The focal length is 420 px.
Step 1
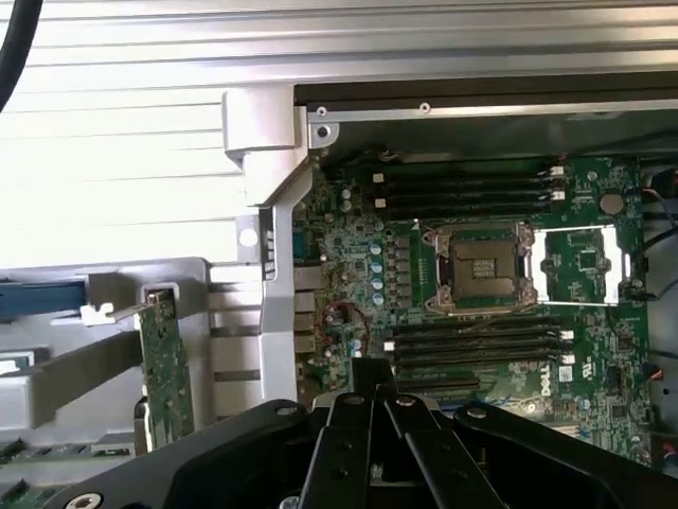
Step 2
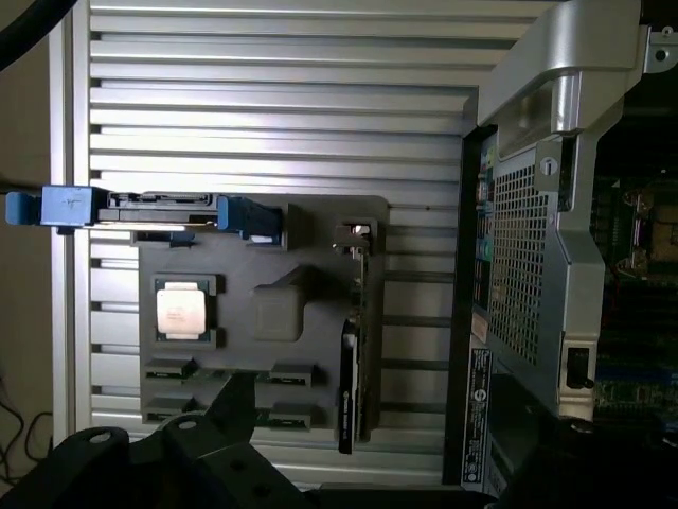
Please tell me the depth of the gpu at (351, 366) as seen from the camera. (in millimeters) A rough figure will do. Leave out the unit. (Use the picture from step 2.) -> 290
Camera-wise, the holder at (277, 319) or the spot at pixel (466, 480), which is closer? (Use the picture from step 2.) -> holder at (277, 319)
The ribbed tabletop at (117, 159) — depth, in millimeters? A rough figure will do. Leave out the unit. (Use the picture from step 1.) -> 369
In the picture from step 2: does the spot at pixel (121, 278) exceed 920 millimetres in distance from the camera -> No
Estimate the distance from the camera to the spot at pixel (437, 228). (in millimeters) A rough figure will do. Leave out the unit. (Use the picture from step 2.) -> 363
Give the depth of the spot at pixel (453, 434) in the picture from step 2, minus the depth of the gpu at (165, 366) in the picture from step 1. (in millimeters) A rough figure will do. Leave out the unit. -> 49
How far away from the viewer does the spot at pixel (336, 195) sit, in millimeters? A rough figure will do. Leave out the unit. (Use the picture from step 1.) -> 350
